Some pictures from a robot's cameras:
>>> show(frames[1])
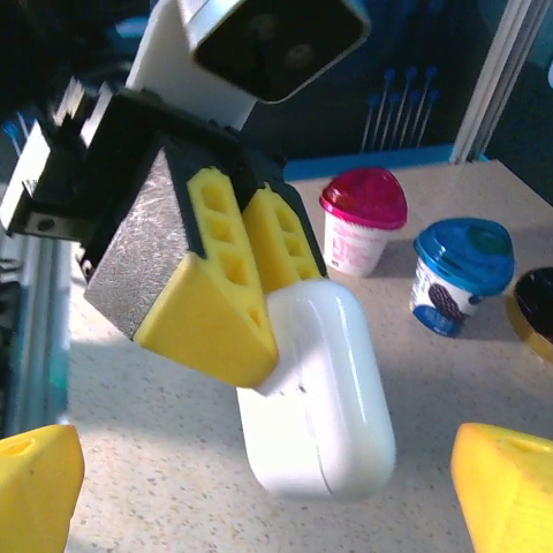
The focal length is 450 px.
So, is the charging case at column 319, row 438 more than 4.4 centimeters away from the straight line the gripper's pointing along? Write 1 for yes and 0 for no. 0
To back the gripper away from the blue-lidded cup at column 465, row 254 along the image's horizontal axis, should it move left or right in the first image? left
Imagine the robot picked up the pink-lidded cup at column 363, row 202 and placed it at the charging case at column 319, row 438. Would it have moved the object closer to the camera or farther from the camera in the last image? closer
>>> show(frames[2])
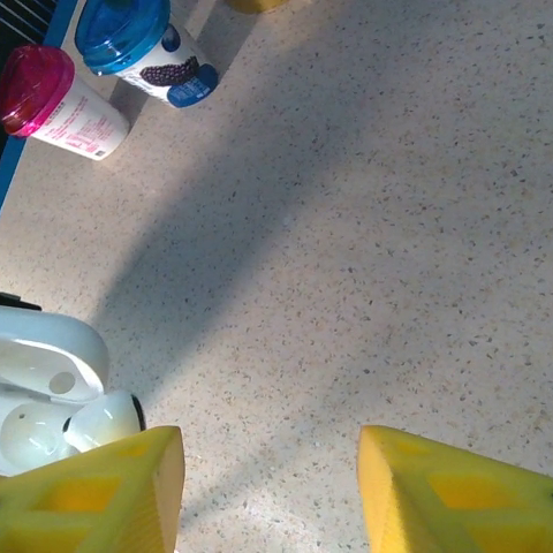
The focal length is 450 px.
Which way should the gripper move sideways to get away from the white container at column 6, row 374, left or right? right
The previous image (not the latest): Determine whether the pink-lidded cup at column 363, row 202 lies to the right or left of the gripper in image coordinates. right
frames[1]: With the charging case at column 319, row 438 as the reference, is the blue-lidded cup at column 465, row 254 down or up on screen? up
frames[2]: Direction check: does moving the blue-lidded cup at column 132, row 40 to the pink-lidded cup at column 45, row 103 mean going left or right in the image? left
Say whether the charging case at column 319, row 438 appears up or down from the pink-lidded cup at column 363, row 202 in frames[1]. down
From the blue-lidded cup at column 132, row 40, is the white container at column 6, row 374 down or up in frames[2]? down
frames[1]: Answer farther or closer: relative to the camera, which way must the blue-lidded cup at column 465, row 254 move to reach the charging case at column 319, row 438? closer
